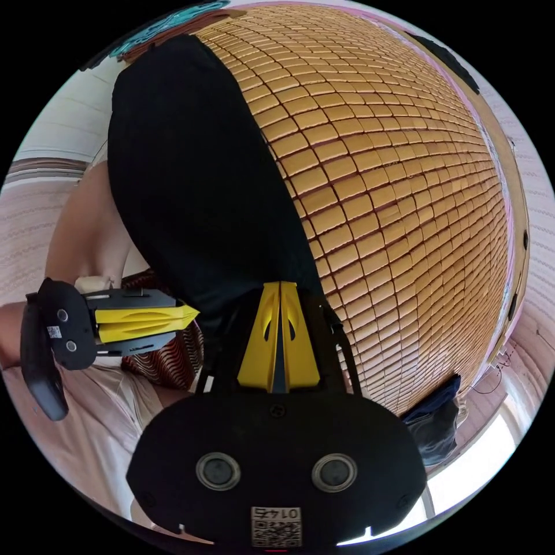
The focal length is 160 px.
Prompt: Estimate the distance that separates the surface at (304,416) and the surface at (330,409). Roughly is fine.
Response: It comes to 1 cm.

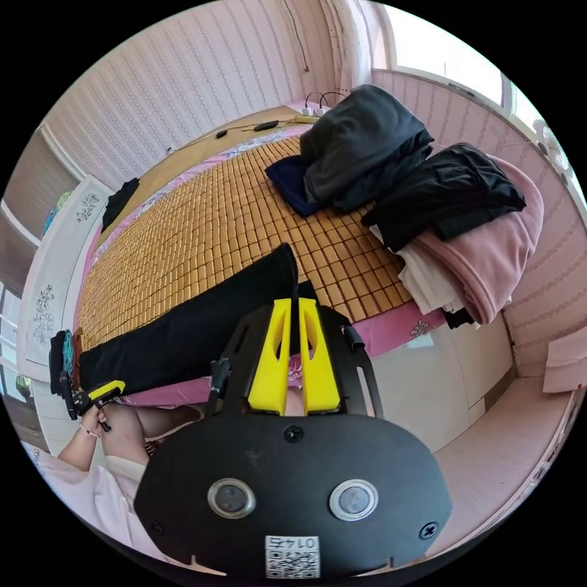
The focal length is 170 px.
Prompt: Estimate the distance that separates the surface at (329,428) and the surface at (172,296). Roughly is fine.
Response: It comes to 49 cm.

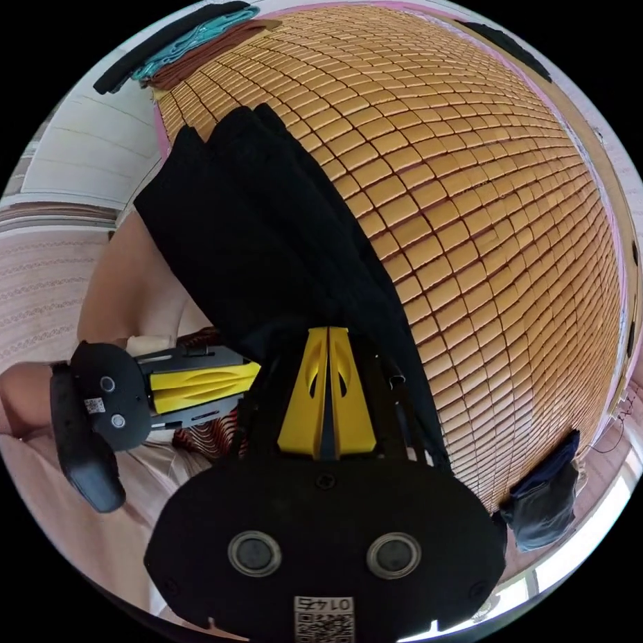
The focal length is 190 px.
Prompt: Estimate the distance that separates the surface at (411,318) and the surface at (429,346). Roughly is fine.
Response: It comes to 4 cm.

